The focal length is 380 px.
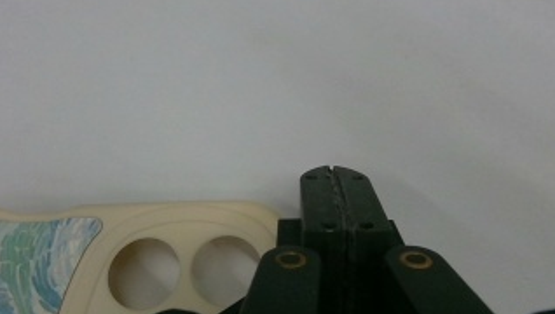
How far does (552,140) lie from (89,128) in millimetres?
160

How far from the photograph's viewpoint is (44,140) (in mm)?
126

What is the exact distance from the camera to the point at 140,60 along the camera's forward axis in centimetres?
14.0

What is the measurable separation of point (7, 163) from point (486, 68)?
0.555 ft

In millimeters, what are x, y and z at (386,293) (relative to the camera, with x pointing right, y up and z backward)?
(20, -26, -68)

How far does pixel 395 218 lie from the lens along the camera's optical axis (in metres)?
0.118

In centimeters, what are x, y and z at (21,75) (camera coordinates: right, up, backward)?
(-8.7, 2.8, -13.6)

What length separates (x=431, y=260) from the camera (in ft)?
0.224

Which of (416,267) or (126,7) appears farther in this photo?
(126,7)

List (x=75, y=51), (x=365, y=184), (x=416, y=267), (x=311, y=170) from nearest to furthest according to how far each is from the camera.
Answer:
(x=416, y=267), (x=365, y=184), (x=311, y=170), (x=75, y=51)

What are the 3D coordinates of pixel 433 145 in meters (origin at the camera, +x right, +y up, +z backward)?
(0.054, 0.004, -0.128)

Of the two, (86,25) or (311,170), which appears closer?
(311,170)

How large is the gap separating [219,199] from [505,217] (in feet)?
0.304

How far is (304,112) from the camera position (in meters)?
0.133

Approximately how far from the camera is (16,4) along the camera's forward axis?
14.8cm

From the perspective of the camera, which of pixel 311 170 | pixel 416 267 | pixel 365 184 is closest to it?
pixel 416 267

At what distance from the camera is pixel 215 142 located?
127mm

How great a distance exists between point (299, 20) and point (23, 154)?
10.6cm

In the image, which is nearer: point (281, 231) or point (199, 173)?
point (281, 231)

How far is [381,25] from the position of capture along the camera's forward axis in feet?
0.490

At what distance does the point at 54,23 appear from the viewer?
145mm

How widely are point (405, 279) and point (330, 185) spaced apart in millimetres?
34

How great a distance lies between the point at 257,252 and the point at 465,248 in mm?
68
